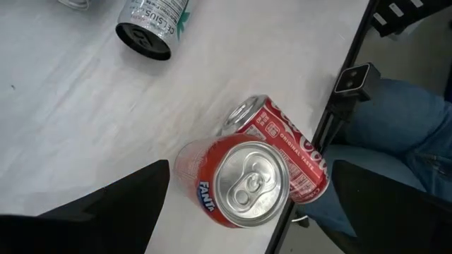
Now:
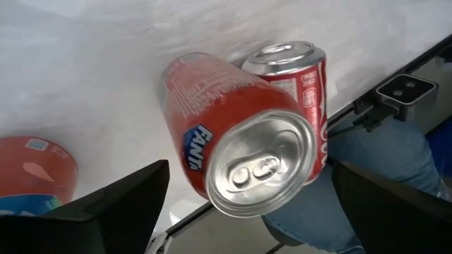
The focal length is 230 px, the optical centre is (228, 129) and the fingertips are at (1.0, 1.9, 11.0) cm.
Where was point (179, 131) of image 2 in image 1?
[194, 195]
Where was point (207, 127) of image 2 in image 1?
[204, 180]
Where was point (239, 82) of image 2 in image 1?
[209, 145]
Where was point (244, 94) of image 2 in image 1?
[212, 149]
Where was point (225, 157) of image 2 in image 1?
[224, 190]
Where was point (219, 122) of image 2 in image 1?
[207, 173]
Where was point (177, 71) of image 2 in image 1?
[179, 163]
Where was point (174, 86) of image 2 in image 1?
[181, 173]
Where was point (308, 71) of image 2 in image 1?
[258, 115]
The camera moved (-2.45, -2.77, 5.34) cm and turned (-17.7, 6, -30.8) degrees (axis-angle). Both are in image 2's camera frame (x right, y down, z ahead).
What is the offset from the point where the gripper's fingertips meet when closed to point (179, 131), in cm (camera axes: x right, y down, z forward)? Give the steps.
In image 1: (194, 195)
Lens distortion: small
With the camera's turn undone = (194, 195) rotated by (17.7, -6, 30.8) degrees = (160, 93)
Disparity in y = 93 - 131 = -38 px
Pixels from centre = 93 - 129 = -36 px
Depth = (focal length · move down - pixels from centre · move ahead) / disparity = (230 · (-2.77) - (-36) · 5.34) / (-38) = (-637.1 - (-192.24)) / (-38) = -444.86 / (-38) = 11.7 cm
Right of the camera = (x - centre x) · depth / focal length = (179 - 228) · 11.7 / 230 = -2.5 cm
Down from the camera = (y - centre y) · depth / focal length = (131 - 129) · 11.7 / 230 = 0.1 cm
From the fingertips = (right, down, depth) - fingertips = (-2.5, 0.1, 11.7) - (1.0, 1.9, 11.0) = (-3.5, -1.8, 0.7) cm
Between the fingers? maybe
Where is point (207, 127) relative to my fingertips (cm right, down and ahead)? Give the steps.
In image 1: (204, 180)
Lens distortion: small
With the camera's turn undone = (204, 180) rotated by (17.7, -6, 30.8) degrees = (176, 86)
Disparity in y = 86 - 127 = -41 px
Pixels from centre = 86 - 129 = -43 px
Depth = (focal length · move down - pixels from centre · move ahead) / disparity = (230 · (-2.77) - (-43) · 5.34) / (-41) = (-637.1 - (-229.62)) / (-41) = -407.48 / (-41) = 9.9 cm
Right of the camera = (x - centre x) · depth / focal length = (207 - 228) · 9.9 / 230 = -0.9 cm
Down from the camera = (y - centre y) · depth / focal length = (127 - 129) · 9.9 / 230 = -0.1 cm
From the fingertips = (right, down, depth) - fingertips = (-0.9, -0.1, 9.9) - (1.0, 1.9, 11.0) = (-1.9, -2.0, -1.1) cm
Between the fingers? no
